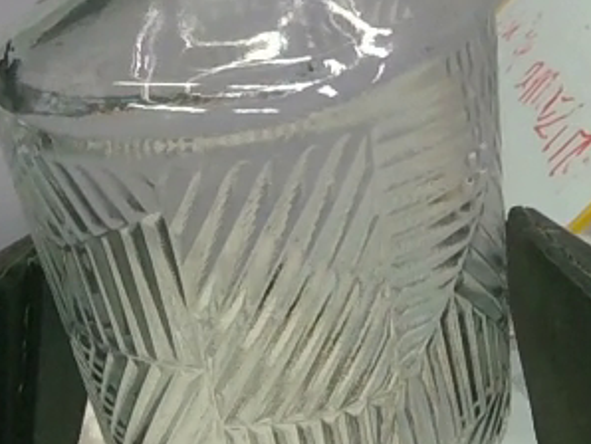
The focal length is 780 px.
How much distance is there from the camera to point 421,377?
11.0cm

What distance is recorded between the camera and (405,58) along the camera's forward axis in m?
0.088

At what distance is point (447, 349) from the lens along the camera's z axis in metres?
0.112

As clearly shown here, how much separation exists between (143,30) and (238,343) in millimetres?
41

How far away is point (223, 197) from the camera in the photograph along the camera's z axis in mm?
89

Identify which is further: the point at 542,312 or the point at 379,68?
the point at 542,312

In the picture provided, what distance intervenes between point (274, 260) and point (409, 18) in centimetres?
3.3

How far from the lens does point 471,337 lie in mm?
114

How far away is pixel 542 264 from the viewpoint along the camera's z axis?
12.1 centimetres

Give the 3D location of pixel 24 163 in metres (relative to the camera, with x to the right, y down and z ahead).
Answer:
(-0.033, -0.007, 0.096)

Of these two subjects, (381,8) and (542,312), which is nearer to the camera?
(381,8)

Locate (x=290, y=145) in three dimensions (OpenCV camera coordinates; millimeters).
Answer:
(-1, -9, 86)

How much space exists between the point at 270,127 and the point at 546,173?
17.31 inches

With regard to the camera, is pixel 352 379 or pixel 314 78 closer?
pixel 314 78

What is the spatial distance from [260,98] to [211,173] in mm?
10

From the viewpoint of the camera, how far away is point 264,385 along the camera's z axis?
10.4 centimetres

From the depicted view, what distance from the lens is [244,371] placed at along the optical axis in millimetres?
103

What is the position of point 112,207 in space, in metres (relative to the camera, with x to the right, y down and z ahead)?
(-0.021, -0.002, 0.092)

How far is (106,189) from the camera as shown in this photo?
9.1cm

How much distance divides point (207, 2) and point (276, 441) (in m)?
0.058

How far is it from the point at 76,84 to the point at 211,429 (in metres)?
0.049
